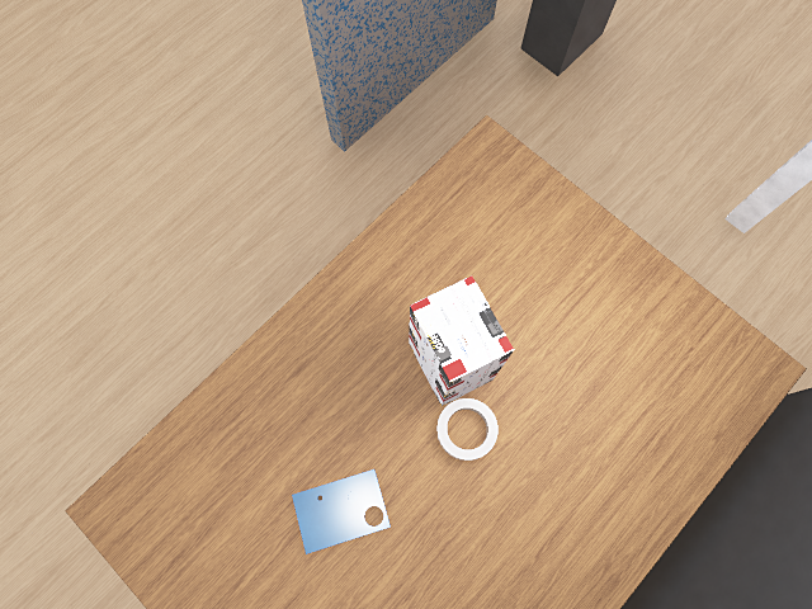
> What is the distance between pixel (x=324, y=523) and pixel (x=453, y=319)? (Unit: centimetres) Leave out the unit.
45
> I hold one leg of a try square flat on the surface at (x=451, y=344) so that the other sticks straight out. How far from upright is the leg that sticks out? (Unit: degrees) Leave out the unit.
0
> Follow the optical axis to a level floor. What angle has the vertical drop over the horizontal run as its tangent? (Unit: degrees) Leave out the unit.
72
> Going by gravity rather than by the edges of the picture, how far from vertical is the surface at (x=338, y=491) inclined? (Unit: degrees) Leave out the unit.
90
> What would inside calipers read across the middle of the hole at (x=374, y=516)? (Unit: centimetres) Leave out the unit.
3
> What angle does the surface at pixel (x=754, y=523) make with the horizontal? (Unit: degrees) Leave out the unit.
90
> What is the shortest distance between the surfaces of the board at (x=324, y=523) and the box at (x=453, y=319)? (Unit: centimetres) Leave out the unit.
17
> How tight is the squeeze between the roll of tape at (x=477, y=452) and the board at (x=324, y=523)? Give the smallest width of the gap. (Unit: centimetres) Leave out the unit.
13
